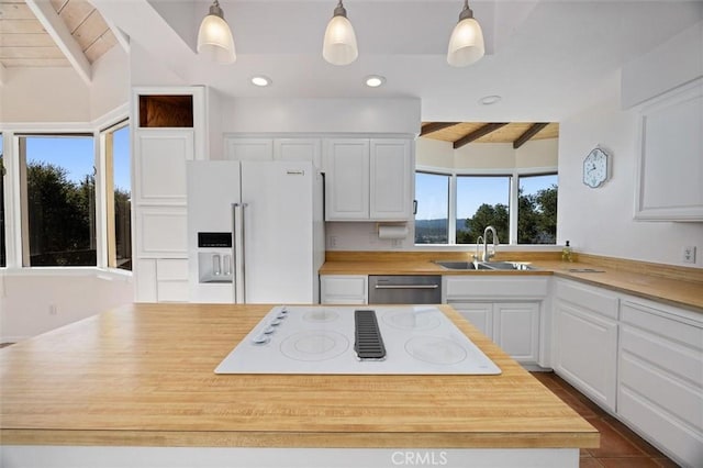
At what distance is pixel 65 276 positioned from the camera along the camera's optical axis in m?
3.52

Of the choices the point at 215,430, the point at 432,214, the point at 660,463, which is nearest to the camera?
the point at 215,430

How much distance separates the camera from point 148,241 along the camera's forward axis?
2.73m

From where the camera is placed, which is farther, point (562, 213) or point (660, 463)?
point (562, 213)

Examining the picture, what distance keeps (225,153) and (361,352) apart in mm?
2671

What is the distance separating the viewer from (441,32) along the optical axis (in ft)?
7.14

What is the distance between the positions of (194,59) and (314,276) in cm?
188

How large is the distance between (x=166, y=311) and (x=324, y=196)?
6.04ft

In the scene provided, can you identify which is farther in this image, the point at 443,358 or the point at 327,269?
the point at 327,269

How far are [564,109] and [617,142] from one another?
2.03ft

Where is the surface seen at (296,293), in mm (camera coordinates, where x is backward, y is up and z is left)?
(-2447, -472, 437)

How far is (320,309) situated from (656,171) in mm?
2331

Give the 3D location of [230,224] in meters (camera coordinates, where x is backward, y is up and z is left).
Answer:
(-2.36, 0.07, 0.92)

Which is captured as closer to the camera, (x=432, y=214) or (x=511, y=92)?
(x=511, y=92)

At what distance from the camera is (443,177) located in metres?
5.87

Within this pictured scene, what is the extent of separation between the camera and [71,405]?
0.71 meters

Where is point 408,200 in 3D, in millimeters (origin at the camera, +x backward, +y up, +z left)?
(-3045, 329, -555)

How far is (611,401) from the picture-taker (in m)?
2.04

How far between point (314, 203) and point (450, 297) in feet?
4.57

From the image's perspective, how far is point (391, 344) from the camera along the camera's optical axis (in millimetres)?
1025

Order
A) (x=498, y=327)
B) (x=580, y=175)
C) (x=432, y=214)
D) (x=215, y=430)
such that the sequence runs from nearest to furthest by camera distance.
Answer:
(x=215, y=430) < (x=498, y=327) < (x=580, y=175) < (x=432, y=214)

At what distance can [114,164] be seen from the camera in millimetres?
3455

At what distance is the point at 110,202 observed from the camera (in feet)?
11.3
